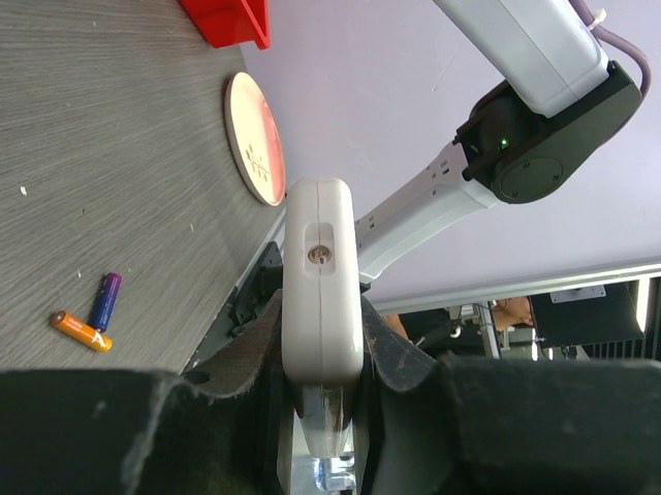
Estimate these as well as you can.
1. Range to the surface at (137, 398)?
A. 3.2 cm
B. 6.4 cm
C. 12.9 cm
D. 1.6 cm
A
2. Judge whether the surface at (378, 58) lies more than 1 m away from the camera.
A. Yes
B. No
B
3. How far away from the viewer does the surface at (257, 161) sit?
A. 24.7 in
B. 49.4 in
A
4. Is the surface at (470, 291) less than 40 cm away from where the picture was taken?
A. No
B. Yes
A
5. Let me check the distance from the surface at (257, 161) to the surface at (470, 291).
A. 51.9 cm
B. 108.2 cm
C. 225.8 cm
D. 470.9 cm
A
